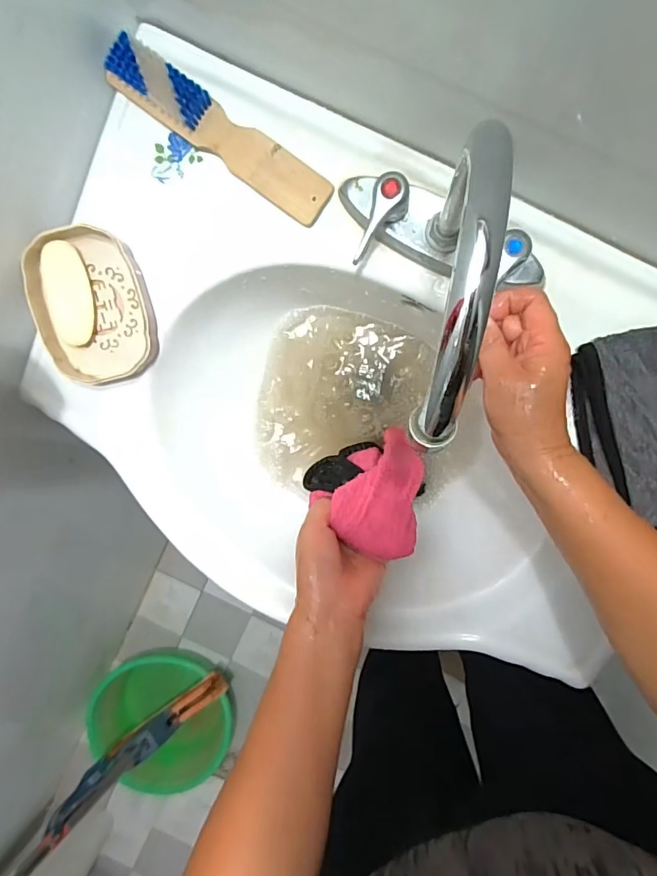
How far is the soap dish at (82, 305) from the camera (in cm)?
43.0
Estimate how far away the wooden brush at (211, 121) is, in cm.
39.8
